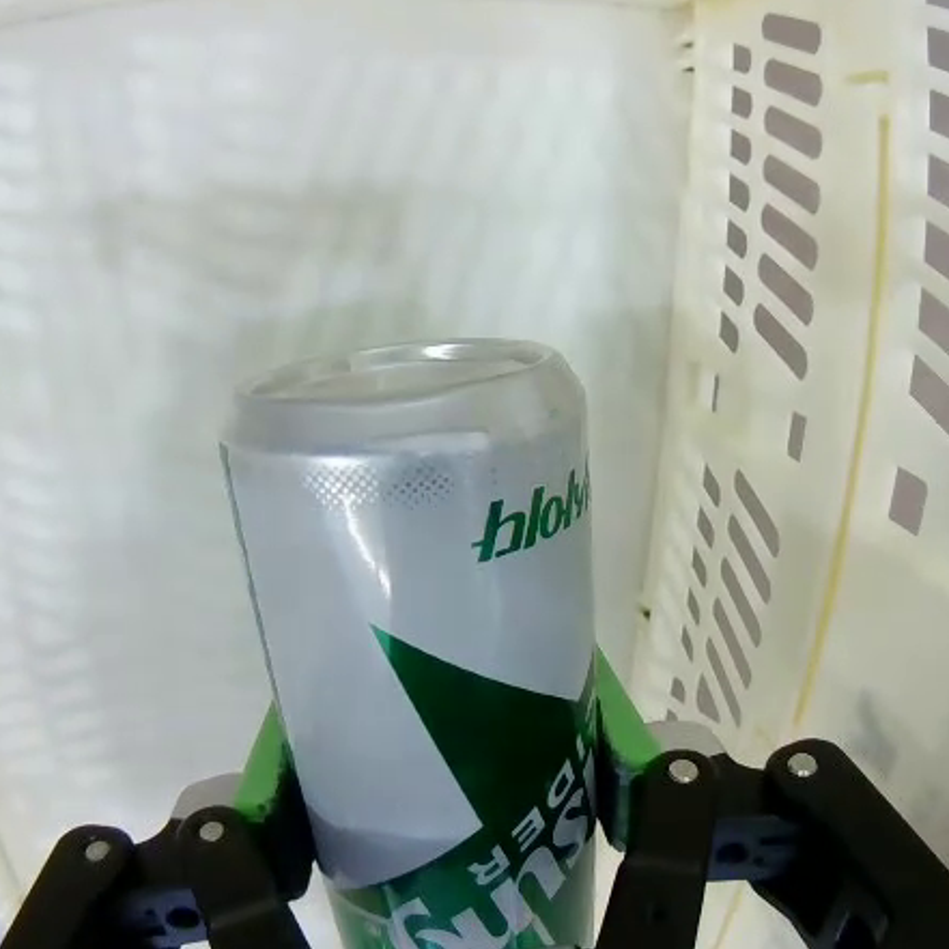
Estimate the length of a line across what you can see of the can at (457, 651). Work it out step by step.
Real size ≈ 4.6 cm
Edges: (268, 664), (593, 643)
Size in pixels = √((593 − 268)² + (664 − 643)²) = 326 px
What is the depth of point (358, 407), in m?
0.09
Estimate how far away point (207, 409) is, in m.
0.21
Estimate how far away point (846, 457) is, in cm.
13.1
